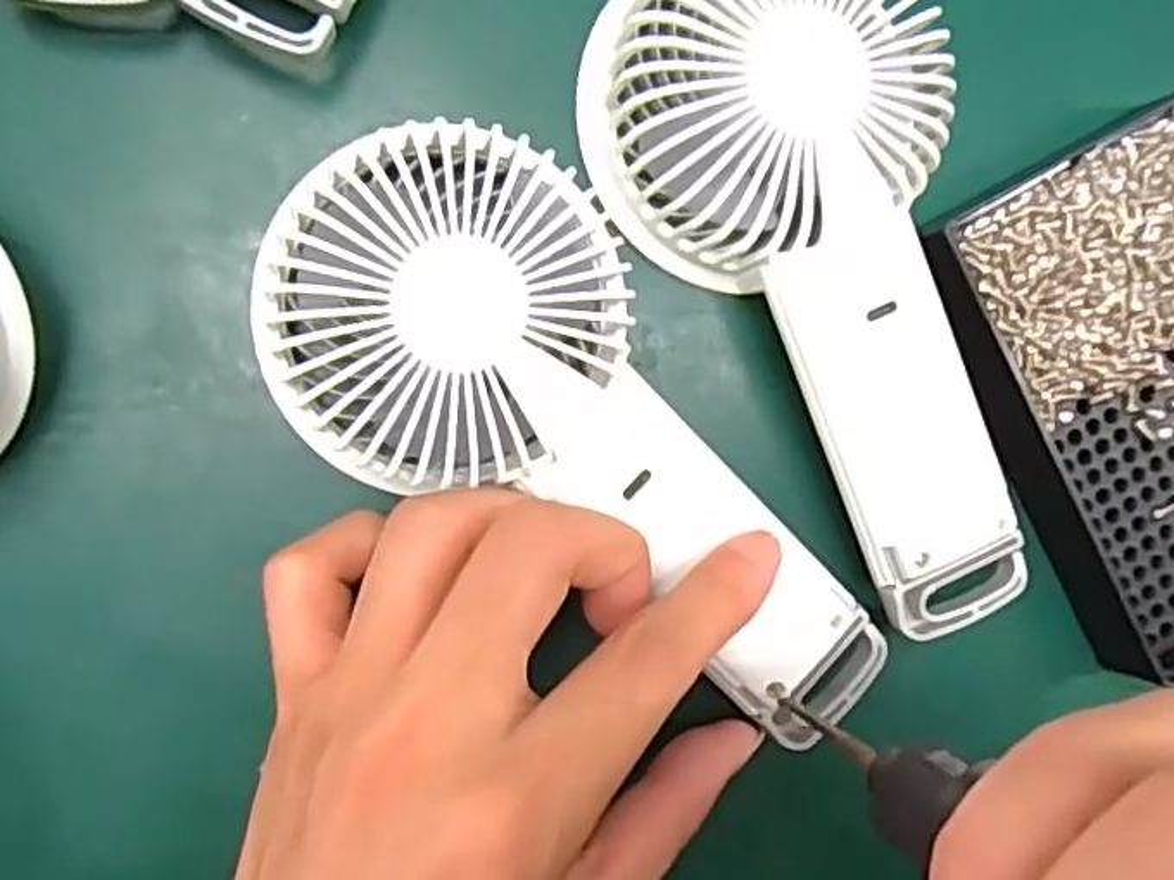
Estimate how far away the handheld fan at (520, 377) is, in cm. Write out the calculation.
Edges: (380, 129), (796, 752)
Real span ≈ 17.7 cm
Span in pixels = sqrt((796 - 380)^2 + (752 - 129)^2) = 749 px
Focal length ≈ 960 px
Depth = focal length * real span / span in pixels = 960 * 17.7 / 749 = 22.7 cm
